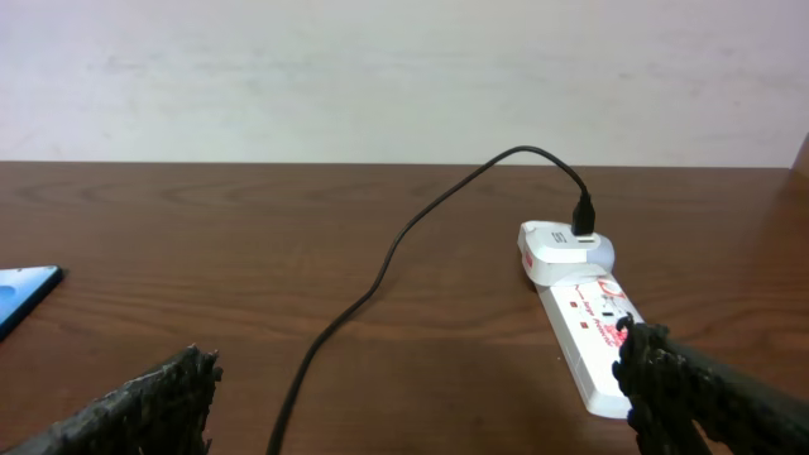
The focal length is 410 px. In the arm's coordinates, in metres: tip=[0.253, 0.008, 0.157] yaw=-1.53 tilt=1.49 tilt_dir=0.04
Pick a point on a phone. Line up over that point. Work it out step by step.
Phone: at (27, 283)
Going straight down, the gripper lands: below the image
Error right in the image ≈ -0.337 m
Error up in the image ≈ 0.226 m
Image right, in the arm's axes = (cos(yaw), sin(yaw)) = (cos(-1.53), sin(-1.53)) = (0.041, -0.999)
Image up, in the arm's axes = (-sin(yaw), cos(yaw)) = (0.999, 0.041)
Move = error right × image right + error up × image up = -0.337 × (0.041, -0.999) + 0.226 × (0.999, 0.041) = (0.212, 0.346) m
Target = tip + move = (0.253, 0.008) + (0.212, 0.346) = (0.465, 0.354) m
Distance to move = √(0.212² + 0.346²) = 0.406 m
Lined up already (within 0.02 m)? 0.406 ≥ 0.02, so no
